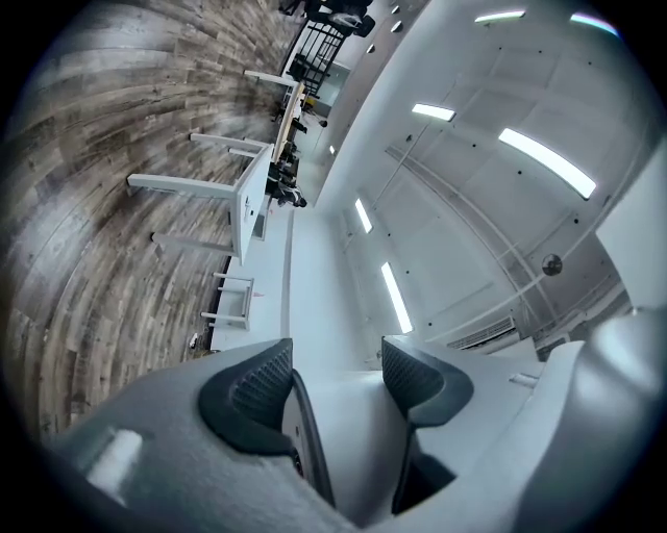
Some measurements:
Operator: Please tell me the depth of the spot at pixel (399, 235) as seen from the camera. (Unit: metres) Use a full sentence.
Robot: Along the camera's viewing axis, the spot at pixel (399, 235) is 2.964 m out.
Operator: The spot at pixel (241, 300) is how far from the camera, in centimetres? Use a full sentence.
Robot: In camera coordinates, the spot at pixel (241, 300) has a depth of 251.3 cm.
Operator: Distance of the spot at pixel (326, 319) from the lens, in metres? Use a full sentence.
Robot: In camera coordinates, the spot at pixel (326, 319) has a depth of 2.933 m.
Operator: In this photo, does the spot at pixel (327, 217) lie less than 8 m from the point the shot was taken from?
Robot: Yes.
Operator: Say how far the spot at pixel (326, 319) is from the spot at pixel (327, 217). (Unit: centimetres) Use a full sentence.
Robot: The distance from the spot at pixel (326, 319) to the spot at pixel (327, 217) is 344.6 cm.
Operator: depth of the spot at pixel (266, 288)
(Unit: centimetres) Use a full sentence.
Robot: The range from the camera to the spot at pixel (266, 288) is 288.3 cm.
